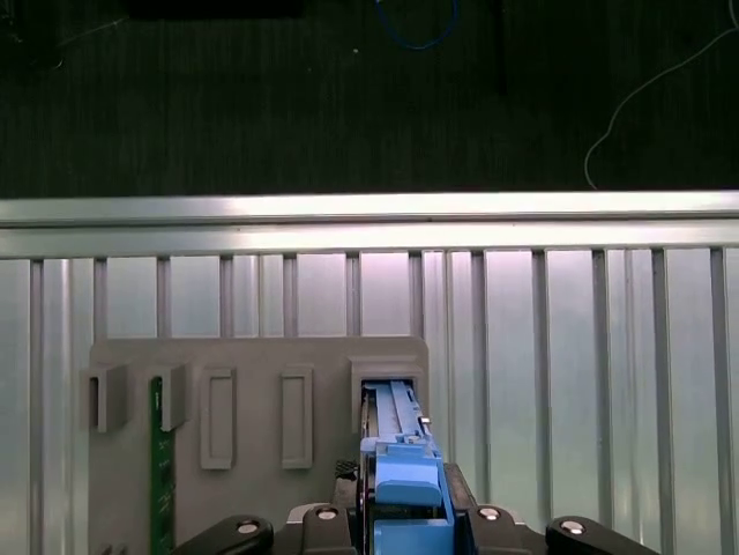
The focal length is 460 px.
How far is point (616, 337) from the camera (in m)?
0.295
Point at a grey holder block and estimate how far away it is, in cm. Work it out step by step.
Position in the image: (296, 378)
Endpoints: (296, 365), (296, 468)
Span in pixels = 468 - 365 = 103 px
Actual span: about 6.0 cm
Distance = focal length * actual span / span in pixels = 460 * 6.0 / 103 = 26.8 cm
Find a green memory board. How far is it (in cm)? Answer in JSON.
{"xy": [163, 439], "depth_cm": 26.1}
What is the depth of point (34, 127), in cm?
106.1
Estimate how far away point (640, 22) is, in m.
1.143
